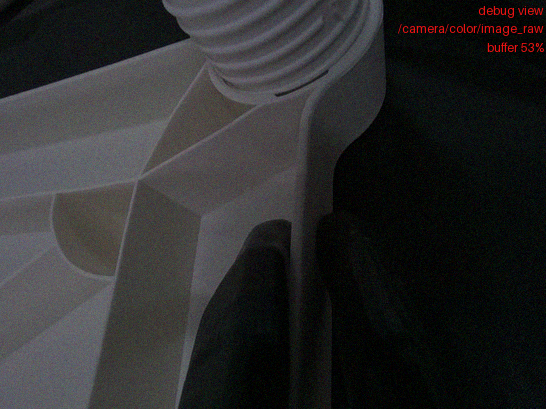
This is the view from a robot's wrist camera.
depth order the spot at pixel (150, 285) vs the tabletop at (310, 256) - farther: spot at pixel (150, 285)
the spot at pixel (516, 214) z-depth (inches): 4
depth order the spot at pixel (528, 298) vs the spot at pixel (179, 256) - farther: spot at pixel (179, 256)
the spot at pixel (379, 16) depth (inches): 4
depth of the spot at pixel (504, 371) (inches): 3
